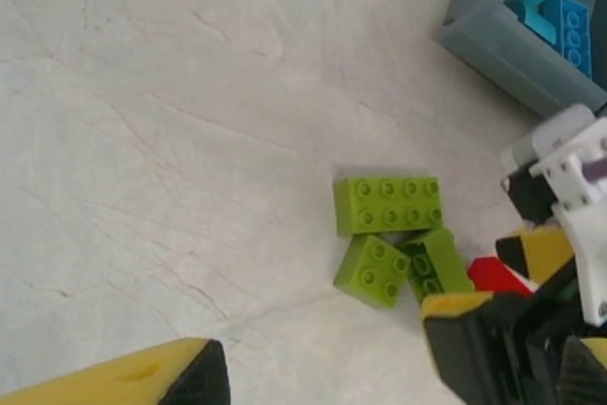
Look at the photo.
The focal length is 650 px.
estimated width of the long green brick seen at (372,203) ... 0.031 meters
